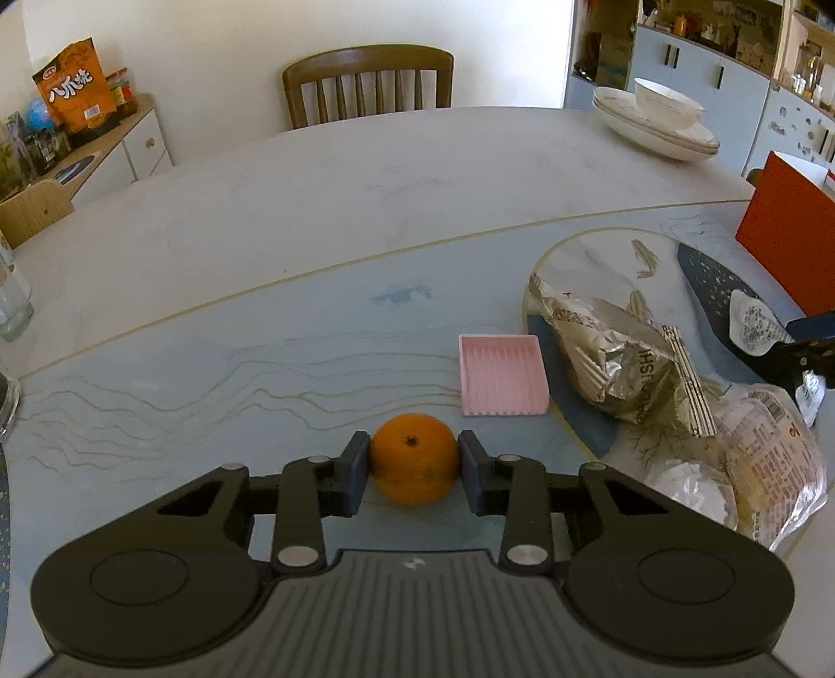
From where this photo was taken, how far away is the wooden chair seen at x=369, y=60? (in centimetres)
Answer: 80.7
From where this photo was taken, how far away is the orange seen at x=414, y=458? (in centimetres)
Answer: 12.4
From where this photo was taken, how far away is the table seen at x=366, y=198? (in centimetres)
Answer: 30.8
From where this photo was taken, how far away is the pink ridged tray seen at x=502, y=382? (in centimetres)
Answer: 19.2
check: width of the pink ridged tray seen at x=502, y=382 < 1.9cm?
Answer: no
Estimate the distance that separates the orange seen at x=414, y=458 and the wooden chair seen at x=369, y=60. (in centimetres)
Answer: 104.8
